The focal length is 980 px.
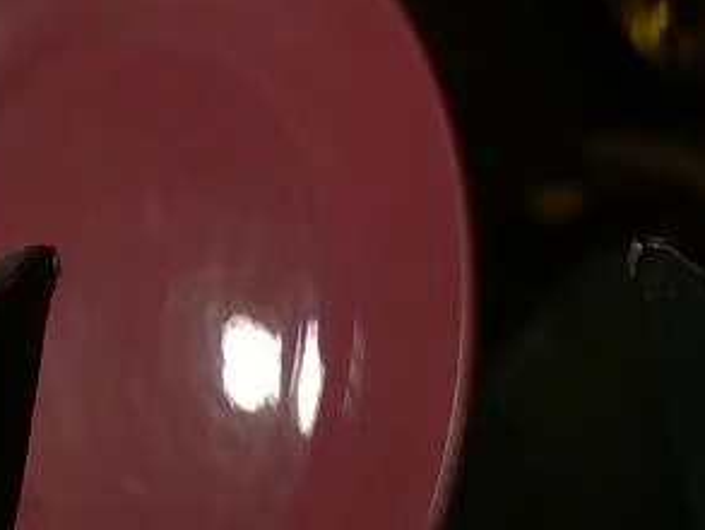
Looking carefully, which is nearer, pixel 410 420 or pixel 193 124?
pixel 410 420

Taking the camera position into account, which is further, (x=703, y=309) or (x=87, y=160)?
(x=87, y=160)

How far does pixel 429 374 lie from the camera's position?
16.8 cm

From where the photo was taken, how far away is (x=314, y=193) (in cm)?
19.9

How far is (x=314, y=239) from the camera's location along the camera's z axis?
0.198 m

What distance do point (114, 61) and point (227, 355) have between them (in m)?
0.087

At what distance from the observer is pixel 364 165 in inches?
7.37

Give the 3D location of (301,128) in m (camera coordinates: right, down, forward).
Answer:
(-0.011, -0.029, 0.202)

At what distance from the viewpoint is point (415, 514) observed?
163 mm

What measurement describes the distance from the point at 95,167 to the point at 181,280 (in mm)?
46

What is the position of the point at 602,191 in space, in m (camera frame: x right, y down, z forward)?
(0.087, -0.027, 0.348)

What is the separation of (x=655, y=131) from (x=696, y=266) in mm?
267

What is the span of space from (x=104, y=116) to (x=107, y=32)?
2.3 cm

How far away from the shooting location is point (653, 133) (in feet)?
1.139

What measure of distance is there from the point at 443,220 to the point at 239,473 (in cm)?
7.1

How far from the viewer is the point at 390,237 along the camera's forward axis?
18.1 cm

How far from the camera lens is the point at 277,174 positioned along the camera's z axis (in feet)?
0.679

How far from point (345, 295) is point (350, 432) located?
2.6 cm

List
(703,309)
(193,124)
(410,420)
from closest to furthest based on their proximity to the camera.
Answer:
1. (703,309)
2. (410,420)
3. (193,124)

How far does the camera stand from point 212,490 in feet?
0.673

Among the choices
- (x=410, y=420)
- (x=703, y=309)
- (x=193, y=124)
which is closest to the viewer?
(x=703, y=309)

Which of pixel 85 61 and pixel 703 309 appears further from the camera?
pixel 85 61

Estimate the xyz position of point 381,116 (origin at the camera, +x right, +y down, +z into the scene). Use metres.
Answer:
(0.005, -0.028, 0.184)
